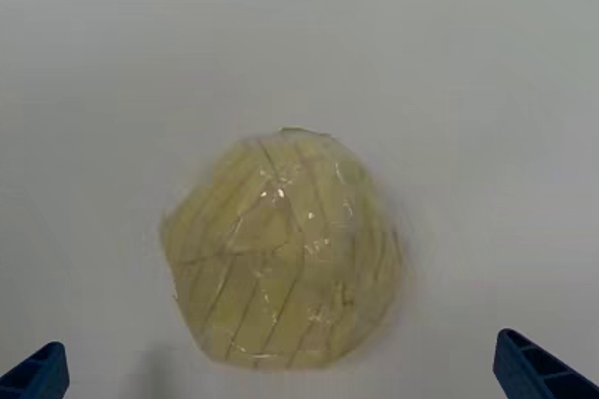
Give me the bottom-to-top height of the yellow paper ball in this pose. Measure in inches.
2.5
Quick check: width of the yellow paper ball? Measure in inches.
2.4
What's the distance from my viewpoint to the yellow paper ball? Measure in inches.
5.4
